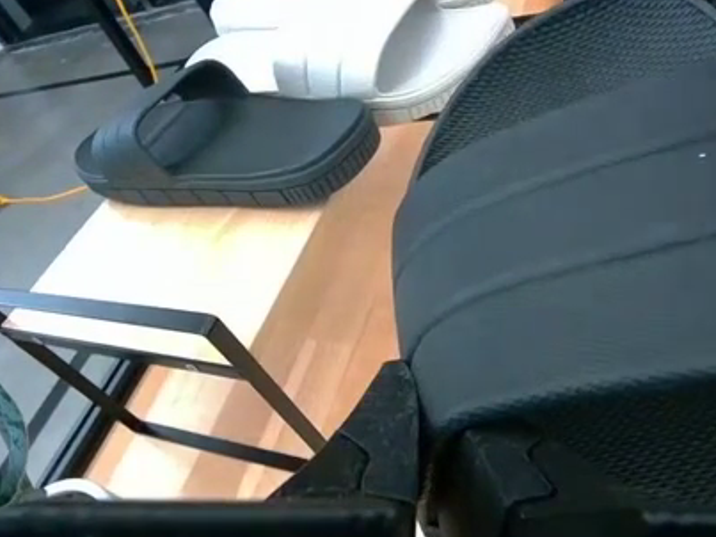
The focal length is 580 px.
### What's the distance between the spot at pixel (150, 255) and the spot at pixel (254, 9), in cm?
23.1cm.

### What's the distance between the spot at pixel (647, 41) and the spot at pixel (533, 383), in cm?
7.4cm.

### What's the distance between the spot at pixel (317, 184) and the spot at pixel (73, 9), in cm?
430.9cm.

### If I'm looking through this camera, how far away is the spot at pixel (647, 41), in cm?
11.1cm.

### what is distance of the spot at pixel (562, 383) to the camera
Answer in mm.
80mm.

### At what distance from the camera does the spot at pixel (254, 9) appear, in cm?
47.4cm.

